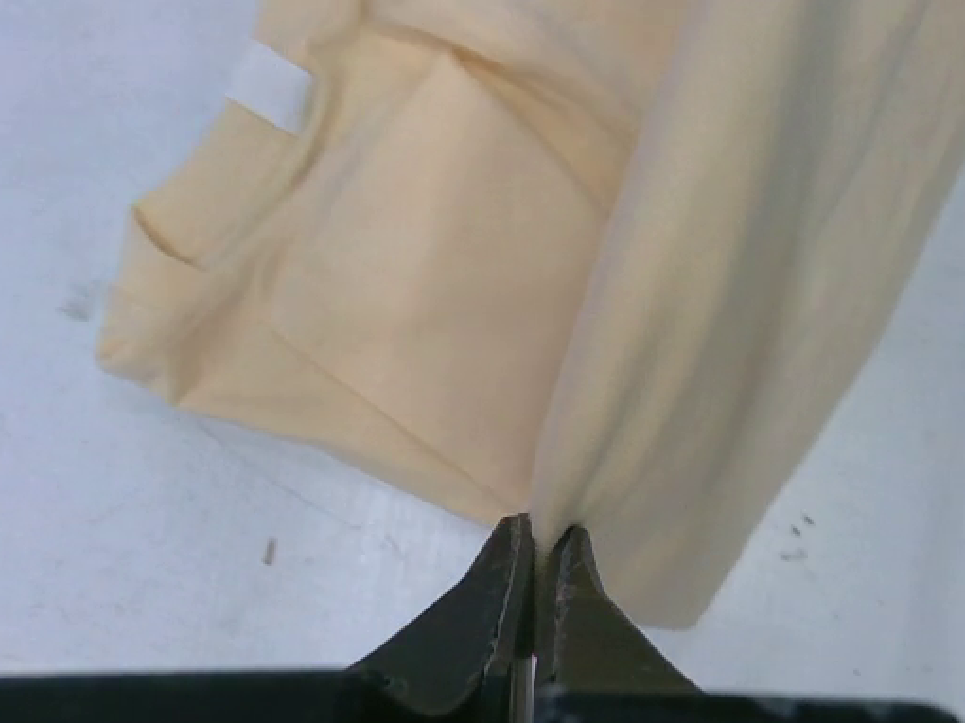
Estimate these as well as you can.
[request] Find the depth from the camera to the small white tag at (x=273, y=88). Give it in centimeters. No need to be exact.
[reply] 30 centimeters
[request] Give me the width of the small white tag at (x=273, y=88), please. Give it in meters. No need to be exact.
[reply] 0.03 meters
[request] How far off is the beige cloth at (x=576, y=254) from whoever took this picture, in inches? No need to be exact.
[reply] 12 inches
